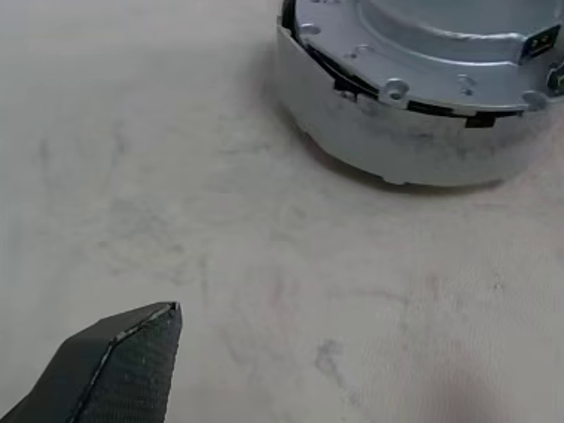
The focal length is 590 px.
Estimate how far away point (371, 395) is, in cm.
13.7
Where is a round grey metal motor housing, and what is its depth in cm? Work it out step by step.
Location: (418, 52)
Edge pixels: (284, 4), (552, 112)
Size in pixels = √((552 − 284)² + (112 − 4)²) = 289 px
Real size ≈ 8.6 cm
Depth = focal length × real size ÷ size in pixels = 590 × 8.6 ÷ 289 = 17.6 cm
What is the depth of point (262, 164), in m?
0.183
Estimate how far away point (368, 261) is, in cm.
16.2
